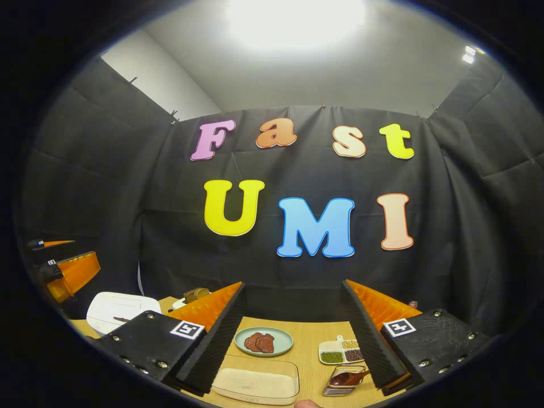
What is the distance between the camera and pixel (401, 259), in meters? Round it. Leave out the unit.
0.64
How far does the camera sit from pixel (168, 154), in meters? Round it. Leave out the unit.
1.02
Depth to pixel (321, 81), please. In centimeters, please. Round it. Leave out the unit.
165
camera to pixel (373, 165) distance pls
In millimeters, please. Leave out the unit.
780
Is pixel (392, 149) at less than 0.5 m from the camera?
no
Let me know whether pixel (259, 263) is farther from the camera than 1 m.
no
